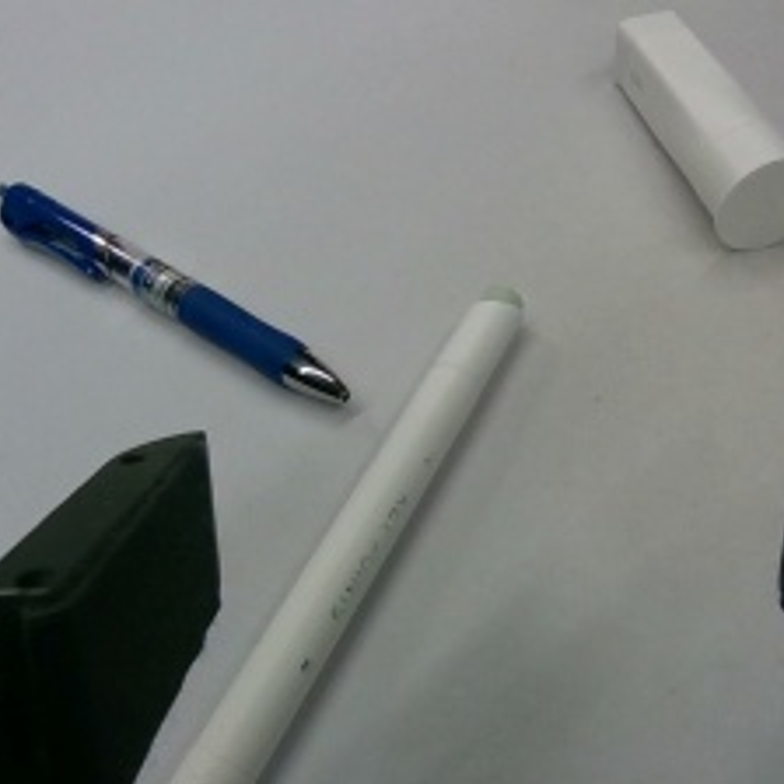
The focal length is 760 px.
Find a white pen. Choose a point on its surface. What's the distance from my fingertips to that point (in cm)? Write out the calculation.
Where the fingertips would meet: pixel (501, 471), depth ≈ 11.4 cm
White pen: pixel (351, 561), depth ≈ 14.9 cm
Forward = object depth − fingertip depth = 14.9 − 11.4 = 3.5 cm
Right of the fingertips ≈ -2.6 cm
Down from the fingertips ≈ 2.0 cm
Distance = √(forward² + right² + down²) = √(3.5² + (-2.6)² + 2.0²) = 4.8 cm
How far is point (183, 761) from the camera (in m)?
0.13
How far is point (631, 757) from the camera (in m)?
0.13
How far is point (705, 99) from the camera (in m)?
0.20
